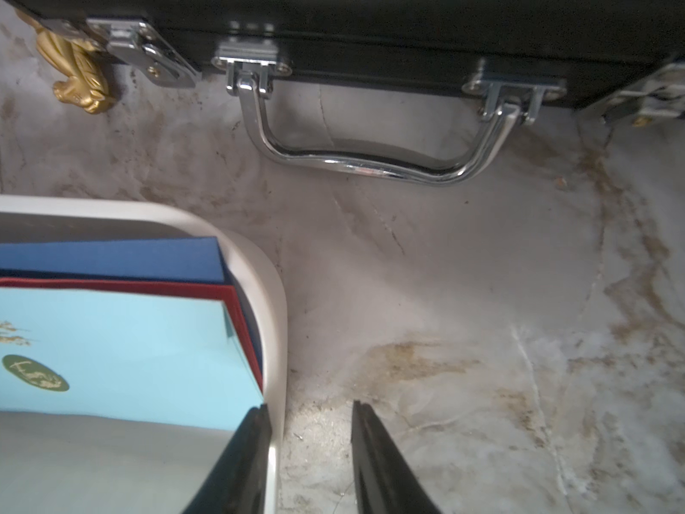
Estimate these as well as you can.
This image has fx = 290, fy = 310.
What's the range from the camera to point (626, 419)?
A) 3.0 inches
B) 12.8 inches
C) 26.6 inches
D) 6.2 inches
D)

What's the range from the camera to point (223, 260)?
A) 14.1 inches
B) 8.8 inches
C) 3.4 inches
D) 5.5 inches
C)

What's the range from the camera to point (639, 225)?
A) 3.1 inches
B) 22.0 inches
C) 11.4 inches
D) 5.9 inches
D)

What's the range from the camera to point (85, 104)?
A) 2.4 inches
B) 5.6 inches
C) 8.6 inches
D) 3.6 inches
B)

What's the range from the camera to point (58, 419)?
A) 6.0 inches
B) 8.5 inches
A)

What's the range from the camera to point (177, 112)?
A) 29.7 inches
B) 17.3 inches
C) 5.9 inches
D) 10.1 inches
C)

